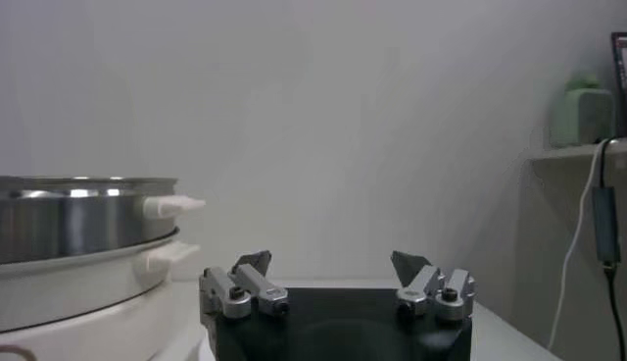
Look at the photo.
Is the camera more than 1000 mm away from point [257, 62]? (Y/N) N
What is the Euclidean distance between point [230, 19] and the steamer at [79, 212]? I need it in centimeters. They're about 54.3 cm apart.
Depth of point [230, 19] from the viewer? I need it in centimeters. The depth is 68.9 cm.
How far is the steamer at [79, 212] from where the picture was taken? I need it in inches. Estimated at 12.0 in.
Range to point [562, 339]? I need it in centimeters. I'd say 76.4 cm.
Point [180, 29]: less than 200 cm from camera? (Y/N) Y
